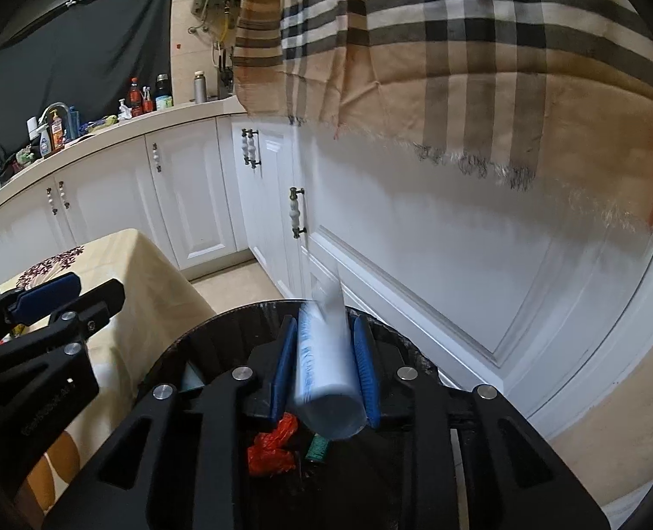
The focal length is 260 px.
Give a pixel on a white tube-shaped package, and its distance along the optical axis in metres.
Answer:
[325, 368], 0.087 metres

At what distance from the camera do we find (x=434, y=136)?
189mm

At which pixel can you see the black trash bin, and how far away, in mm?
(222, 329), 275 mm

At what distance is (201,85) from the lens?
1.05m

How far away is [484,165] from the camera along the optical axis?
0.17 m

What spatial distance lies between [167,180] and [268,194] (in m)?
0.50

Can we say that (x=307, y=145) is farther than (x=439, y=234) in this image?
Yes

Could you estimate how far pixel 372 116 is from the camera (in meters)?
0.23

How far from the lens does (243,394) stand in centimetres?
7.1

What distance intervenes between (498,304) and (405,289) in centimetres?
14.9

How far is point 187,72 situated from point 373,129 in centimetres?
148.2

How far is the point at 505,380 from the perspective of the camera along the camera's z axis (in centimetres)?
24.8

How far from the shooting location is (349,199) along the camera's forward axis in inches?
16.30

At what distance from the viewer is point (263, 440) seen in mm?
238

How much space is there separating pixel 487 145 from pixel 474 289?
16.4cm

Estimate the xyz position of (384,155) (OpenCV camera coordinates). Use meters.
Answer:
(0.074, -0.139, 0.311)

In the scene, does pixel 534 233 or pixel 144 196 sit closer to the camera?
pixel 534 233

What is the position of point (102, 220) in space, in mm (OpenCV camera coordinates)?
(-904, -174, 773)

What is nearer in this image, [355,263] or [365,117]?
[365,117]
